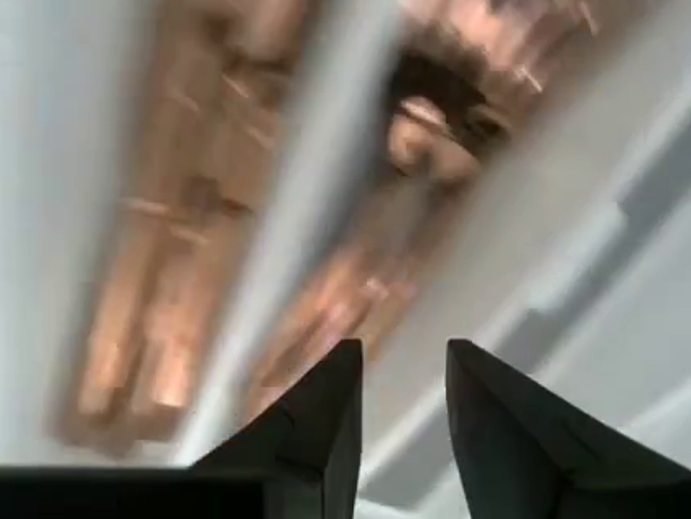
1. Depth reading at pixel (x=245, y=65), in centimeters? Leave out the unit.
13.5
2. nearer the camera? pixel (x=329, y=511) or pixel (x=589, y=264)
pixel (x=329, y=511)
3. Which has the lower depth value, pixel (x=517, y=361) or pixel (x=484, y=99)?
pixel (x=484, y=99)
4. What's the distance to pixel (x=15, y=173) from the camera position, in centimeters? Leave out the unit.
15.9
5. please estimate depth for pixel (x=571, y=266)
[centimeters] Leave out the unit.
16.8
